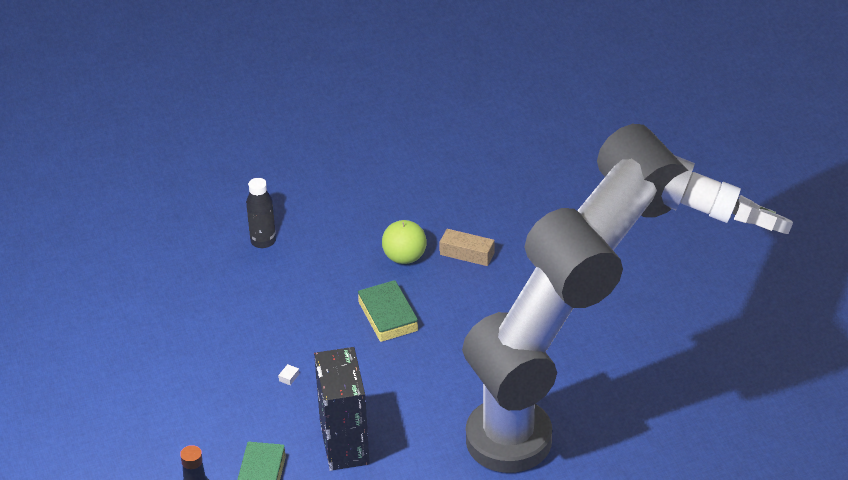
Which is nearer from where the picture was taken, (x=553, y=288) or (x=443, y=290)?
(x=553, y=288)

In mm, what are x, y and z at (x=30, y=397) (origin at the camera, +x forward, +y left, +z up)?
(3305, 634, -254)

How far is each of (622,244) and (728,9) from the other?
726 millimetres

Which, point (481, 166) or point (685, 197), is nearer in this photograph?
point (685, 197)

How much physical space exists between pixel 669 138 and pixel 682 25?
34.9cm

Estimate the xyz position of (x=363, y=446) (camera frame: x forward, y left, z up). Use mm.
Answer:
(3151, 93, -317)

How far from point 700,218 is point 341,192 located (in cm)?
63.7

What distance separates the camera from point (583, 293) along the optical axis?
9.785 feet

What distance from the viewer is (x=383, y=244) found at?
11.459 feet

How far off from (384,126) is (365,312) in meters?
0.50

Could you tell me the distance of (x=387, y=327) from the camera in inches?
132.48

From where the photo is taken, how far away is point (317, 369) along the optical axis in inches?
122.65

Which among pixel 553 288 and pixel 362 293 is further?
pixel 362 293

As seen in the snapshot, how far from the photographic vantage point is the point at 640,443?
3201mm

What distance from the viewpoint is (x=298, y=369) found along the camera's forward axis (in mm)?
3320

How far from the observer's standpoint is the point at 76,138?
379.0 cm

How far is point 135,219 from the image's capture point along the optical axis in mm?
3619
